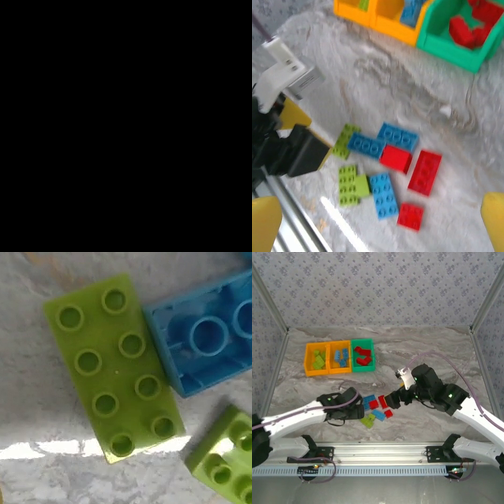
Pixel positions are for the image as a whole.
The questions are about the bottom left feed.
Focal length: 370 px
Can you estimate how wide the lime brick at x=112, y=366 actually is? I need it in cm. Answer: 3.1 centimeters.
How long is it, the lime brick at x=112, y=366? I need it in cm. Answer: 6.1 centimeters.
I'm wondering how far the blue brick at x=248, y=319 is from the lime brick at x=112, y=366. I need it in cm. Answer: 5.0 centimeters.
